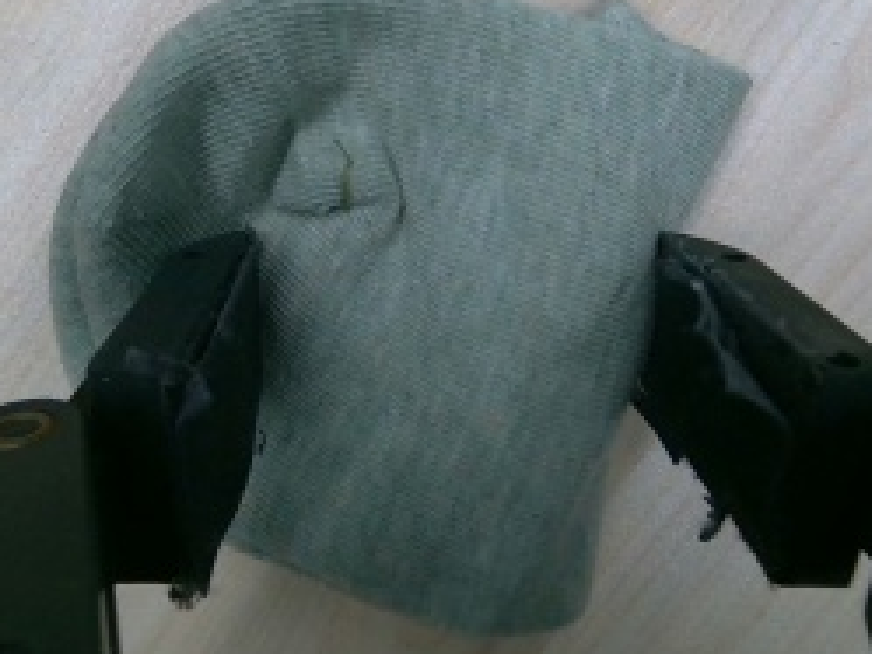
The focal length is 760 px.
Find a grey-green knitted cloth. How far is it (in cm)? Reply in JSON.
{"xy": [457, 141], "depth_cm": 9.5}
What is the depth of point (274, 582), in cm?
12.2
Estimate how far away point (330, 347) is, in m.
0.09
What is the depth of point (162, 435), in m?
0.07
